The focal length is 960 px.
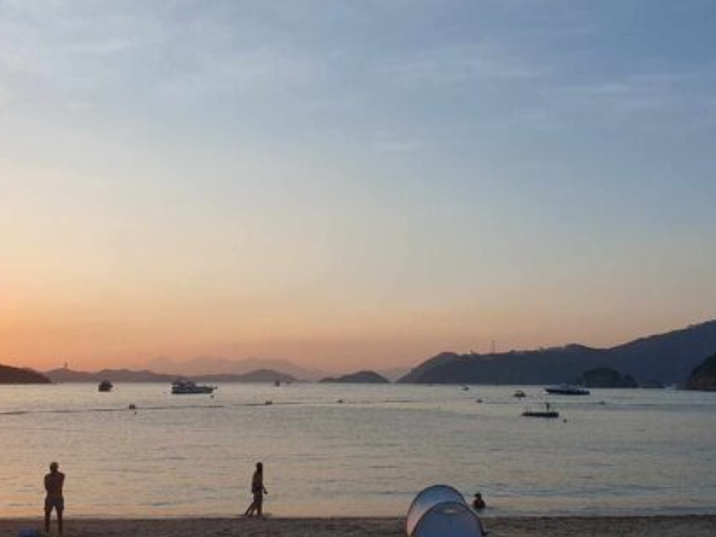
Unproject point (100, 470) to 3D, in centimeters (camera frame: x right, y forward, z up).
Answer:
(-1409, 5268, -1110)

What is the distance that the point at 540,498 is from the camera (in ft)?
132

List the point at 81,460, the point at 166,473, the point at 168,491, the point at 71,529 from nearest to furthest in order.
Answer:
the point at 71,529
the point at 168,491
the point at 166,473
the point at 81,460

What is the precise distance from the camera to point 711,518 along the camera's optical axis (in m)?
30.5

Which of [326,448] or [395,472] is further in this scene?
[326,448]

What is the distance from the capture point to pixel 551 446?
75.6 metres

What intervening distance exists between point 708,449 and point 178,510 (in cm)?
4983

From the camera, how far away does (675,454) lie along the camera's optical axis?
6700 cm

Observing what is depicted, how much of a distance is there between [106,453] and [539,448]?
32022mm

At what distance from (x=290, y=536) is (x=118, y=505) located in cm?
1428

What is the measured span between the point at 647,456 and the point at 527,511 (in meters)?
33.5

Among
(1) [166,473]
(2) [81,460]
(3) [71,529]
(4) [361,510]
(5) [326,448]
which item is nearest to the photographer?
(3) [71,529]

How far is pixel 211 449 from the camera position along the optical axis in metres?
69.9

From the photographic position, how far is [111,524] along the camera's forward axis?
28412mm

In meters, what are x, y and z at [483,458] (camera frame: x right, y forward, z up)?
(8.32, 63.33, -12.57)

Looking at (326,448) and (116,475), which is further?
(326,448)

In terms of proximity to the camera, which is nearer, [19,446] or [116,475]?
[116,475]

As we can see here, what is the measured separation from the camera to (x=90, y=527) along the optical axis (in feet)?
90.1

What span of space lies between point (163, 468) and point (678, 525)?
3270 cm

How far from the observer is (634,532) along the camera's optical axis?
1054 inches

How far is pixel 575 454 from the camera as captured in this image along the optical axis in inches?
2618

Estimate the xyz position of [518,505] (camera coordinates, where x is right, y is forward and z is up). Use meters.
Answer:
(6.29, 37.49, -9.28)

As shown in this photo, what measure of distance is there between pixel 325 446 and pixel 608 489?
107ft
